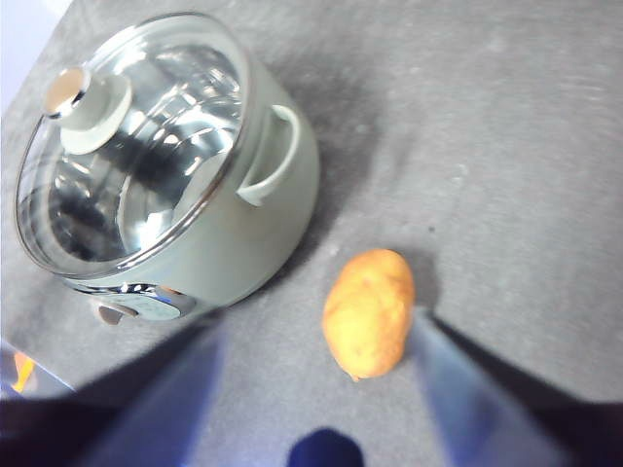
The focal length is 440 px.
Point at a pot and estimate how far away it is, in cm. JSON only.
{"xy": [167, 185], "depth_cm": 46.7}
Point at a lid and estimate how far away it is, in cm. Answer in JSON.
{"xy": [137, 133], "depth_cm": 44.6}
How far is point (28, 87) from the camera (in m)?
0.76
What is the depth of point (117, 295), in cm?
32.6
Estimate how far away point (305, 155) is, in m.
0.37
